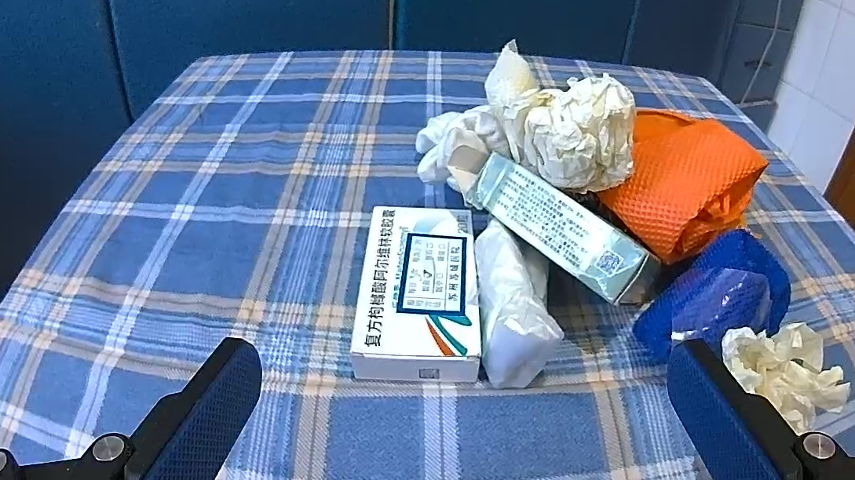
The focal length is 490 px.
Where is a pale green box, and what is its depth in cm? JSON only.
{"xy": [562, 227], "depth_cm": 19.4}
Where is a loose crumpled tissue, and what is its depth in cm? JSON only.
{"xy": [786, 365], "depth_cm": 14.9}
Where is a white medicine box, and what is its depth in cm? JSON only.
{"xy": [418, 298], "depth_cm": 19.4}
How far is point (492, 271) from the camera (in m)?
0.196
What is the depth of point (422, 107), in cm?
37.0
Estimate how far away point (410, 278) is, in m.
0.202
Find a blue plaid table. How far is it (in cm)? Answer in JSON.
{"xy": [244, 215], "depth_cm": 25.4}
